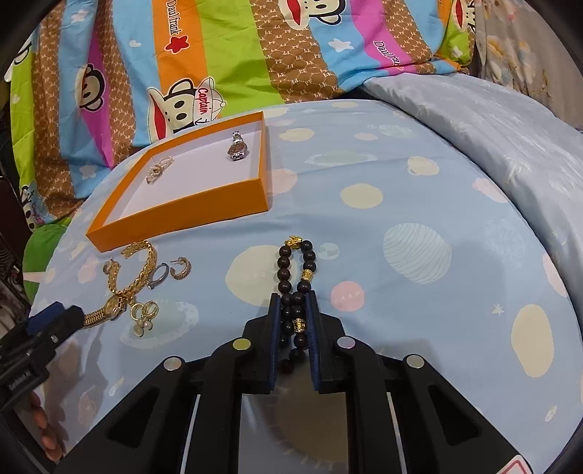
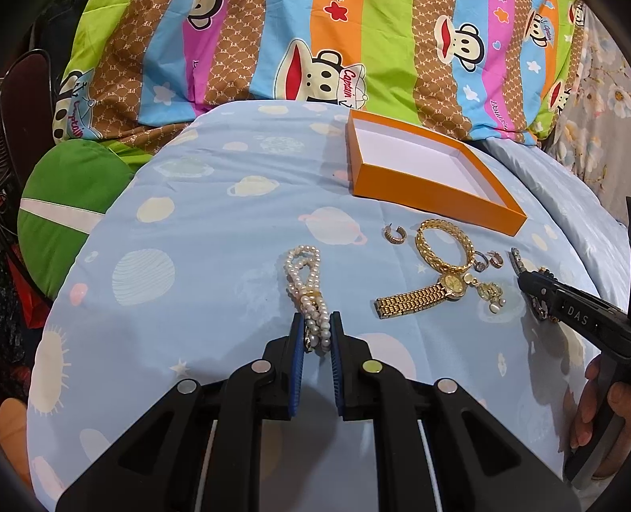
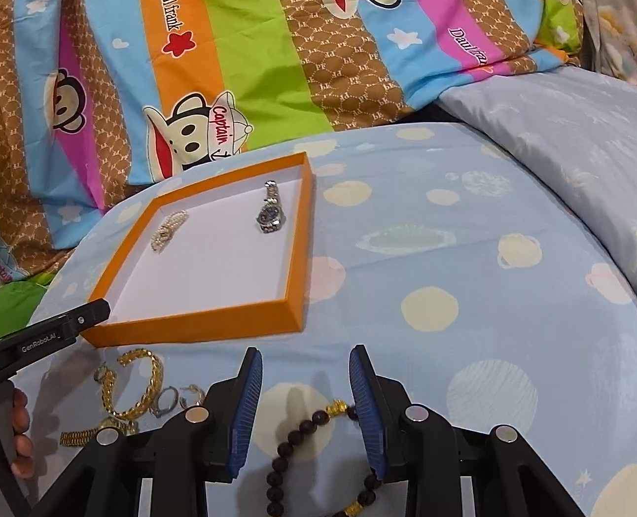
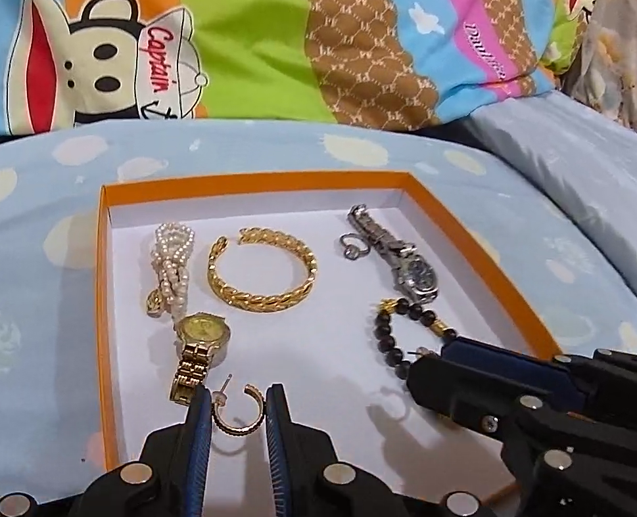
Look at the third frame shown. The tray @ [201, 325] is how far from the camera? about 0.18 meters
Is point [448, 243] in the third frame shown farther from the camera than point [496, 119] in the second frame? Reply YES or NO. NO
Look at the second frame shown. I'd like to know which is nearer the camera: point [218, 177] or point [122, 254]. point [122, 254]
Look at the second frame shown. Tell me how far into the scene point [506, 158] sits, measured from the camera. about 0.42 meters
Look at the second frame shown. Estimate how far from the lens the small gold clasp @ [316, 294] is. about 0.14 meters
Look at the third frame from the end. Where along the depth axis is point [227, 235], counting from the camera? about 0.16 meters
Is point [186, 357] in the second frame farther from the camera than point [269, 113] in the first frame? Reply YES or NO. NO
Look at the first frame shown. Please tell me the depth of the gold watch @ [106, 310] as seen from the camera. about 0.14 meters
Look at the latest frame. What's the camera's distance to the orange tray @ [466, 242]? about 0.24 meters
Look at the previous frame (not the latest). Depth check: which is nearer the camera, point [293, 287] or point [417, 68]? point [293, 287]
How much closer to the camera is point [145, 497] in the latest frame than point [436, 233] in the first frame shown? 0.08 meters
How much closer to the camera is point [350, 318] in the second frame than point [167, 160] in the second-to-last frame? 0.38 meters
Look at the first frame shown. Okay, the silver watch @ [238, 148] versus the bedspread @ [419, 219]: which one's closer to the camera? the bedspread
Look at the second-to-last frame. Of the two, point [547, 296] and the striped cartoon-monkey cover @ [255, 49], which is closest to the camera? point [547, 296]
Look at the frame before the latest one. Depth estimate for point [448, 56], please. about 0.44 meters
